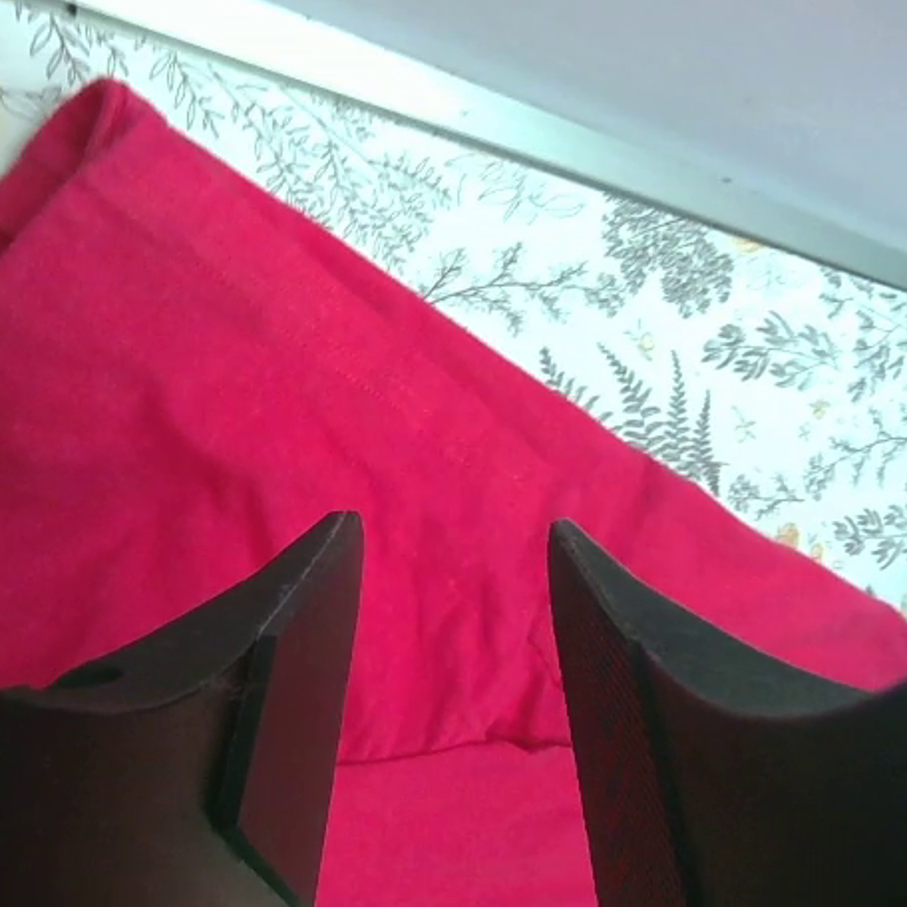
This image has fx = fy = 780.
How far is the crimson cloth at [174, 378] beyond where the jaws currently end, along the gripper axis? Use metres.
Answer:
About 0.065 m.
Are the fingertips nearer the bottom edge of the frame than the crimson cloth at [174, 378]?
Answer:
Yes.
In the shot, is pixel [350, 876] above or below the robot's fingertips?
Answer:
Pixel [350, 876] appears below the robot's fingertips in the shot.
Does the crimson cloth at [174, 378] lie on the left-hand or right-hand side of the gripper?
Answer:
Looks like left.
